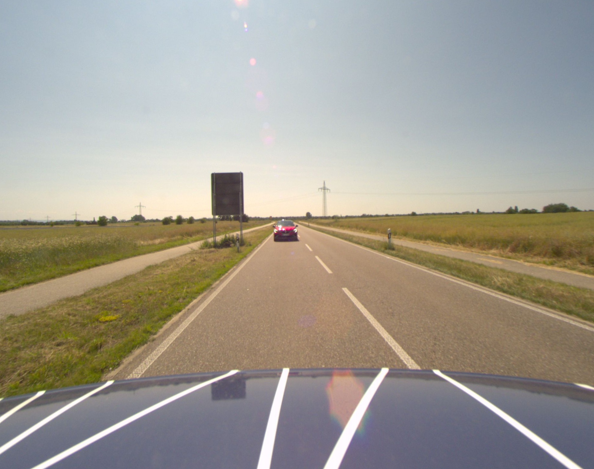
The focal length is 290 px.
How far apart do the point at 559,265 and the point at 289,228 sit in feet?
53.0

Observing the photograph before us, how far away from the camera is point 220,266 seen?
420 inches

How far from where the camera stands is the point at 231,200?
2048 cm

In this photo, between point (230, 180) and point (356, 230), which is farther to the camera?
point (356, 230)

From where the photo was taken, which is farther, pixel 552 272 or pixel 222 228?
pixel 222 228

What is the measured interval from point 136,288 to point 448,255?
14894 mm

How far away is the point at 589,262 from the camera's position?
11505 mm

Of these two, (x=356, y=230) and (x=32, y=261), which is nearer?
(x=32, y=261)

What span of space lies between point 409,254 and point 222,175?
13.3 m

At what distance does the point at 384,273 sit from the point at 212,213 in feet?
47.4

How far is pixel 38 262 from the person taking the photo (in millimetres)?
11786

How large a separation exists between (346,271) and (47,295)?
8.90 m

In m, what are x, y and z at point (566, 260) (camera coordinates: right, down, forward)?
(11.59, 1.08, 13.13)

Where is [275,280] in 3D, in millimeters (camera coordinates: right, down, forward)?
(-616, 1276, 8190)

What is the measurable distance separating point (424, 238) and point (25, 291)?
24991mm

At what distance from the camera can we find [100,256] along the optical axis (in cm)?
1528

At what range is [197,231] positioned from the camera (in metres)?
35.2

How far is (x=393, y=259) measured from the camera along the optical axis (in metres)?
12.4

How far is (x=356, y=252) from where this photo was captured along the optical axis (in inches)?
585

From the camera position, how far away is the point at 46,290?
8.93 m

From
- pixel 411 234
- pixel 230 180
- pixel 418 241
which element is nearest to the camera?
pixel 230 180

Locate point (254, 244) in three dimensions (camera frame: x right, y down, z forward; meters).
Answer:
(-2.97, 0.65, 19.85)

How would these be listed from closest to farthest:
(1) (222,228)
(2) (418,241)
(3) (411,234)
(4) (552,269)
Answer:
1. (4) (552,269)
2. (2) (418,241)
3. (3) (411,234)
4. (1) (222,228)
